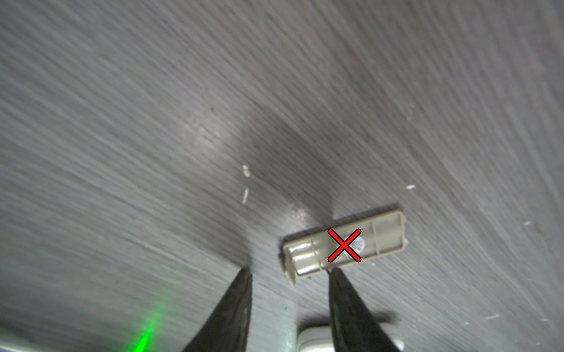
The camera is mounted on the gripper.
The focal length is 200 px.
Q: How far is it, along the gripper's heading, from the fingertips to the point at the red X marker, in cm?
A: 0.9 cm
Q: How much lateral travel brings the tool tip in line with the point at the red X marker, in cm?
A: Right by 2.8 cm
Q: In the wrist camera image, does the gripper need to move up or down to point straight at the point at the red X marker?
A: Up
